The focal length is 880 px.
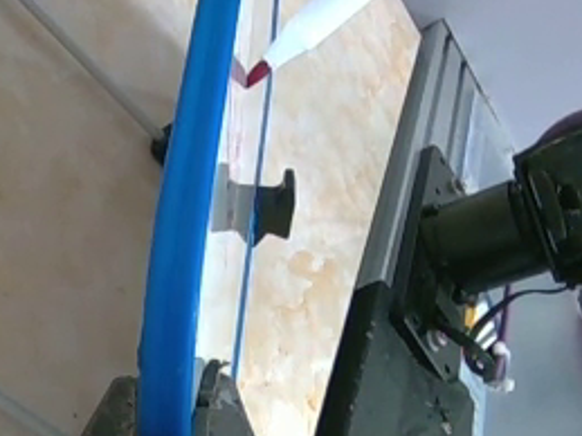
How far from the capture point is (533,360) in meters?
0.719

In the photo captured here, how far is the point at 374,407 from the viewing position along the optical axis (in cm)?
45.2

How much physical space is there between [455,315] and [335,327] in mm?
137

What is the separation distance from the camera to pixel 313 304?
1.458 ft

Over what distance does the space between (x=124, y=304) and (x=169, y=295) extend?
0.225 metres

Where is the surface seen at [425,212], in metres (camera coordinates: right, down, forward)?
(0.085, -0.003, 0.588)

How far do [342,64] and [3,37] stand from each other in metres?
0.315

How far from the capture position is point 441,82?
76.4 cm

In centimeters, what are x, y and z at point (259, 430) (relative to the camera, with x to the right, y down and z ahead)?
(-1.3, 8.9, 36.5)

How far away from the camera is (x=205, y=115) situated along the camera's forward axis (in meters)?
0.106

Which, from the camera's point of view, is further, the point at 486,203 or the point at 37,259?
the point at 486,203

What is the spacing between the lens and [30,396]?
262 mm

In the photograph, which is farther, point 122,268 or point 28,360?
point 122,268

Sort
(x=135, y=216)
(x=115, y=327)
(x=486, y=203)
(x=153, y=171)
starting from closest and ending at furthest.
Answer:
(x=115, y=327) → (x=135, y=216) → (x=153, y=171) → (x=486, y=203)

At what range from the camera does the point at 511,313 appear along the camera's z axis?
71.7 cm

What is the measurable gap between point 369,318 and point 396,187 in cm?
12.9

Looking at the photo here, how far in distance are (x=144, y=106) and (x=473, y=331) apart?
0.297m

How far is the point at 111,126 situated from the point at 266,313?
11.3 centimetres

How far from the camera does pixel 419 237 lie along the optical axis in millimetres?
567

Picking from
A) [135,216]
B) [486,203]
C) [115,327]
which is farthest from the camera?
[486,203]

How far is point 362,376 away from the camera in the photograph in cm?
45.2

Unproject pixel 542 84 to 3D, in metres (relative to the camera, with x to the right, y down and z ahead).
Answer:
(0.228, -0.121, 0.859)
